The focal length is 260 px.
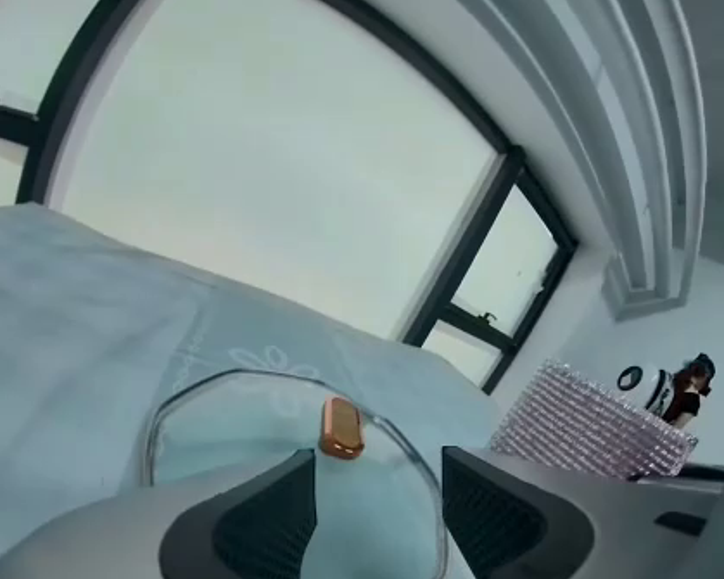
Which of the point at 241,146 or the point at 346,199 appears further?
the point at 346,199

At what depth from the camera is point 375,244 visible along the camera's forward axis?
1.117 meters

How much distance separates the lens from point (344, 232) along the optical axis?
1.055 m

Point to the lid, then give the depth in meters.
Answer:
[227, 426], 0.224 meters

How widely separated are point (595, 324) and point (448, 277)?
4.553 feet

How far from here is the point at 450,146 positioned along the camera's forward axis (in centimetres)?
108.6

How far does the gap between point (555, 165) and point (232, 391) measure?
4.962 feet

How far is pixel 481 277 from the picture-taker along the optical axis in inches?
53.71

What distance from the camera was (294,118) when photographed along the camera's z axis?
860 millimetres

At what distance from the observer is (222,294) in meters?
0.527

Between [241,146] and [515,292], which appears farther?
[515,292]

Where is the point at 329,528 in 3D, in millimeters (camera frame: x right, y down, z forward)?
(-31, 196, 165)

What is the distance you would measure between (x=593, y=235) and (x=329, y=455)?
6.359 ft

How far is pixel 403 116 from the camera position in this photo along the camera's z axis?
98.2 centimetres

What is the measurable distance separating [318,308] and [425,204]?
2.171ft

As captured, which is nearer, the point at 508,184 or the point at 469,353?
the point at 508,184

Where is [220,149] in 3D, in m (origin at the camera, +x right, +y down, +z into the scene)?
(-0.488, -0.489, 0.808)

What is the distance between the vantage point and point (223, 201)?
866 millimetres
